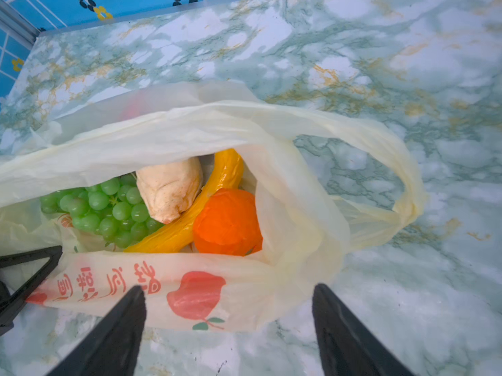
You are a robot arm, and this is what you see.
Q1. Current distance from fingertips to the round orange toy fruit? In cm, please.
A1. The round orange toy fruit is 9.8 cm away.

